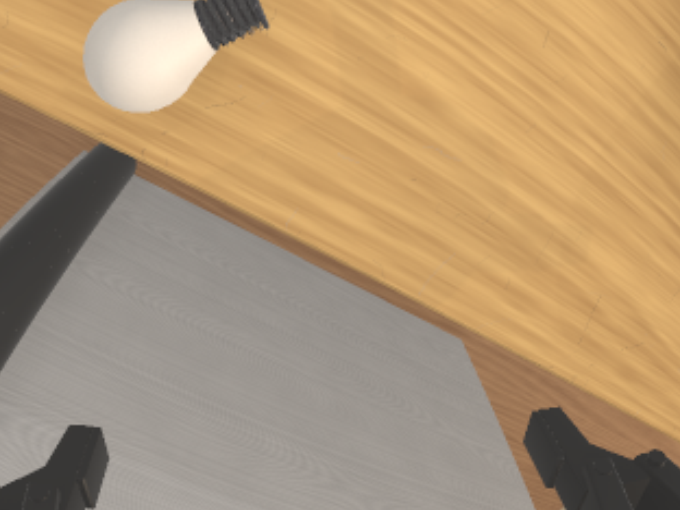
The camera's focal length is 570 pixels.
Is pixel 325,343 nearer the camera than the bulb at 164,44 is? No
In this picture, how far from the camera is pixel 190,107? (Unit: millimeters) Roughly 179 mm
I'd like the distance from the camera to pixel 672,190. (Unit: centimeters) Roughly 21.0 cm
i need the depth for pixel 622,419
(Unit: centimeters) Roughly 141.6 cm
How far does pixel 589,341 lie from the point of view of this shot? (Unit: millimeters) Roughly 239 mm
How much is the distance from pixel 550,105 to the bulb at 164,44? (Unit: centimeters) Roughly 13.1 cm
